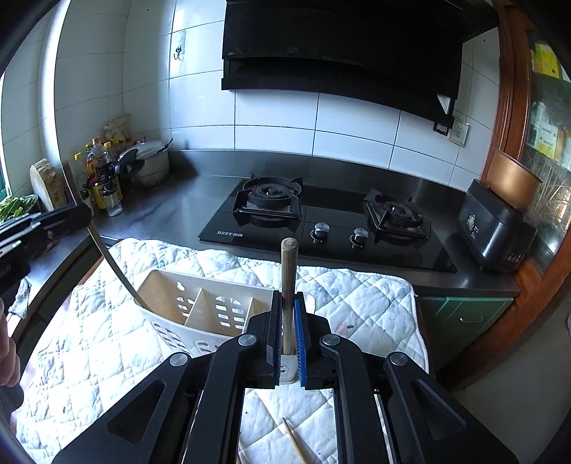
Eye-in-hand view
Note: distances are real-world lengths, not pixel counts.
The spot at pixel column 161, row 225 and the spot at pixel column 130, row 371 are 461 mm apart.
The spot at pixel column 150, row 298 and the spot at pixel column 379, row 166 are 899 mm apart.
The spot at pixel column 234, row 180 and the spot at pixel column 238, row 371 are 894 mm apart.
The camera sees the spot at pixel column 379, row 166 at a depth of 817 mm.
From the lens, the spot at pixel column 150, row 298 is about 223 mm away.
In the comparison between the spot at pixel column 130, row 371 and the spot at pixel column 161, row 225, the closer to the camera is the spot at pixel column 130, row 371.
The distance from the camera to the spot at pixel column 234, row 180 is 882 mm.
